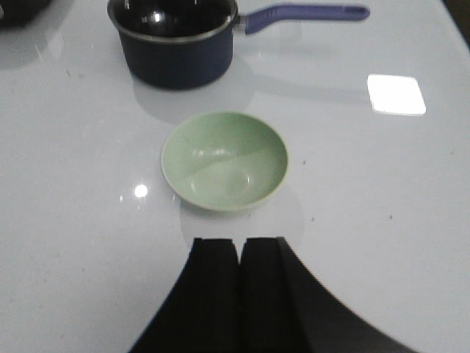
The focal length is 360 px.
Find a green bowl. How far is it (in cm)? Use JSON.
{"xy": [224, 158], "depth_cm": 45.1}
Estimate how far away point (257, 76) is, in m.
0.543
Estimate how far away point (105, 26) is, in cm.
60.0
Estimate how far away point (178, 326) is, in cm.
7.6
